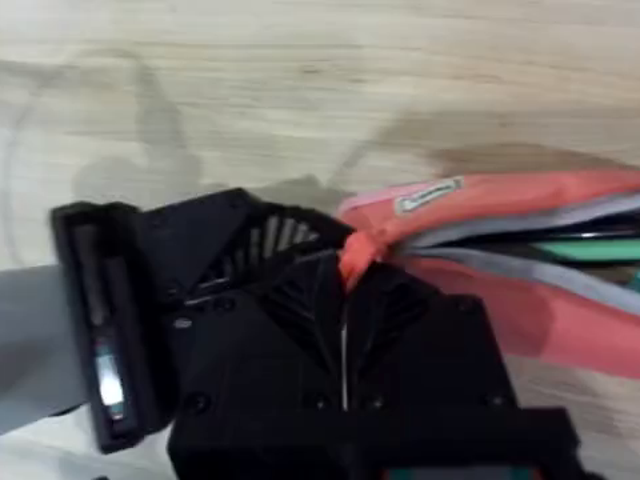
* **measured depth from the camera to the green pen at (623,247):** 23 centimeters
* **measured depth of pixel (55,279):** 19 centimeters
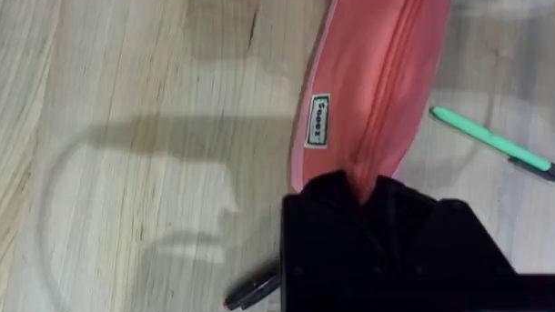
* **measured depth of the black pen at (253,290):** 24 centimeters
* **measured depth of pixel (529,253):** 29 centimeters
